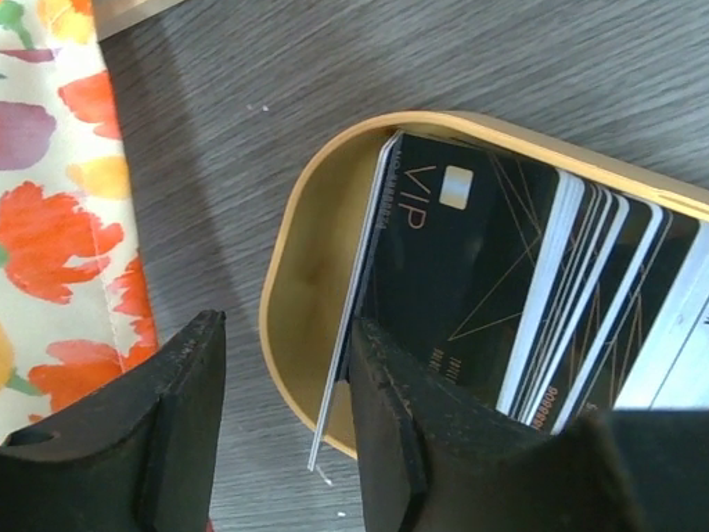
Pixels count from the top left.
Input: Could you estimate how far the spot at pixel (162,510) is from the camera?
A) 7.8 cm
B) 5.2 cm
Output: A
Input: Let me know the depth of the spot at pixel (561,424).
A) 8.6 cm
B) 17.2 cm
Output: B
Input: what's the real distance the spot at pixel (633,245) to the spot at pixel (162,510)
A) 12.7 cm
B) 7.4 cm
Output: A
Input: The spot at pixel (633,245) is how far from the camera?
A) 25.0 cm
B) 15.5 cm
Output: B
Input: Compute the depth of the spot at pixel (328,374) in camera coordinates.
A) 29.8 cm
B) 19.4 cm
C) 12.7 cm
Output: B
